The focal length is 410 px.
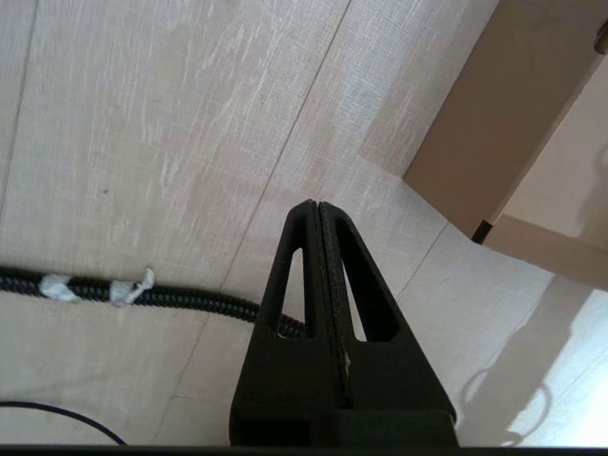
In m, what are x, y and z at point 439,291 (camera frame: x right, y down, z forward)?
(0.161, 0.075, 0.495)

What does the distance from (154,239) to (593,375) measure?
0.712 m

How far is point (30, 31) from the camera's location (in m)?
0.272

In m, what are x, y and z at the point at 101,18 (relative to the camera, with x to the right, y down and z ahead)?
(-0.143, -0.147, 0.280)

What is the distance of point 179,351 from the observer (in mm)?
438

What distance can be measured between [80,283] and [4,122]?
145 mm

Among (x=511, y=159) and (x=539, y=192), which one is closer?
(x=511, y=159)

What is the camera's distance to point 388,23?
1.095 ft

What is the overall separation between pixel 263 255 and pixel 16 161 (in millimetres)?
225

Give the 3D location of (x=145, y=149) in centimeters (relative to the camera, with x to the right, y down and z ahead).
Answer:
(-13.0, -6.4, 33.0)

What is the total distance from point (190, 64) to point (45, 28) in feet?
0.327

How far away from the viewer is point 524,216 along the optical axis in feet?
1.502

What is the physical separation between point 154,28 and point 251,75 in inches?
3.09

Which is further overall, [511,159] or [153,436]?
[153,436]

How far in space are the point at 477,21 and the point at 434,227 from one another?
0.644 ft

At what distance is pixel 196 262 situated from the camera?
392 mm

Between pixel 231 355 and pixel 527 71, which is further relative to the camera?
pixel 231 355

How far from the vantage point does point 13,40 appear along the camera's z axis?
0.890 feet

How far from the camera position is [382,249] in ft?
1.449

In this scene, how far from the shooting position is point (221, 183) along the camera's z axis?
36.1 cm

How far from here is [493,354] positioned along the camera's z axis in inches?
22.91
